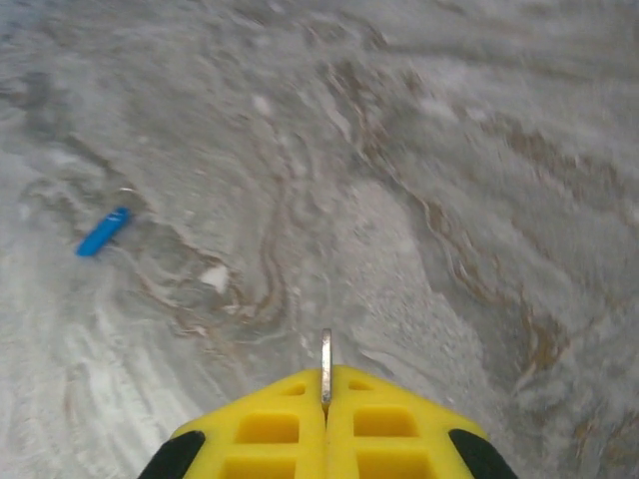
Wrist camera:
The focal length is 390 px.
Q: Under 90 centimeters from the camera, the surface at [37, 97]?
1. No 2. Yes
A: 2
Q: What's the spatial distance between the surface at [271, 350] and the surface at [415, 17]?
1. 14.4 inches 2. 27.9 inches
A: 1
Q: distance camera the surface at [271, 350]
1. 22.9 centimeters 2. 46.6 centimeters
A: 1
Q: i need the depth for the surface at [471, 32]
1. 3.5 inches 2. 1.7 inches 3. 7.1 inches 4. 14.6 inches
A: 4
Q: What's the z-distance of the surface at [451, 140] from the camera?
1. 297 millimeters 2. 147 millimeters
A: 1
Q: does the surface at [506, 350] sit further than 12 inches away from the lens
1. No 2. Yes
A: 1
